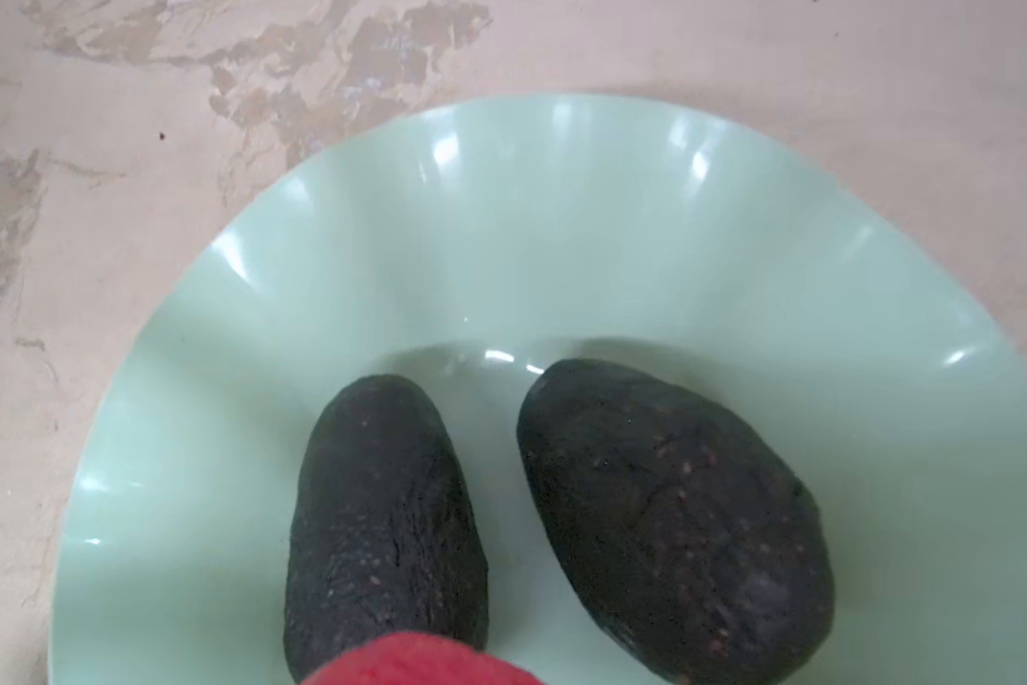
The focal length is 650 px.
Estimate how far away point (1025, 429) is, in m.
0.128
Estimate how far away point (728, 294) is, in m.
0.167
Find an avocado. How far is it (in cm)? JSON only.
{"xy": [677, 513], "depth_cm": 13.8}
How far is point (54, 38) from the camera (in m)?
0.335
